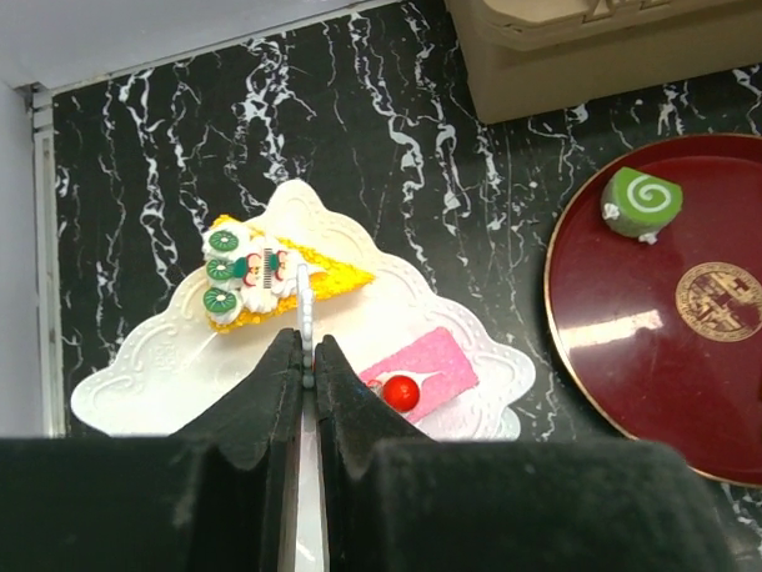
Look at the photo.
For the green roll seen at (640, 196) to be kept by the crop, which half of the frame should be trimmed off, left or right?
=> left
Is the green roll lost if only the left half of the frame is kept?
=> yes
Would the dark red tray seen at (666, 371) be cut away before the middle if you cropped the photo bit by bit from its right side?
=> yes
